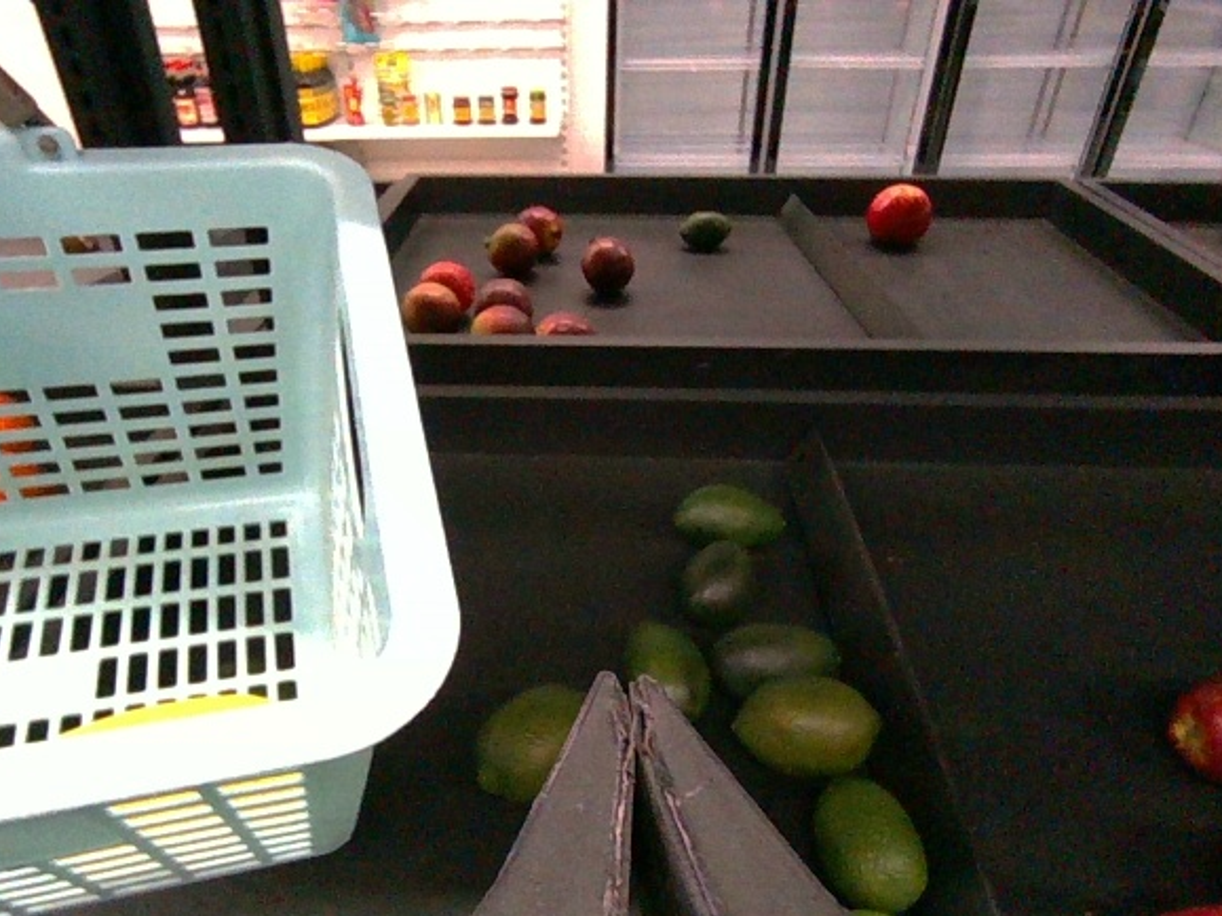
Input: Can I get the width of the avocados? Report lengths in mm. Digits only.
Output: 83
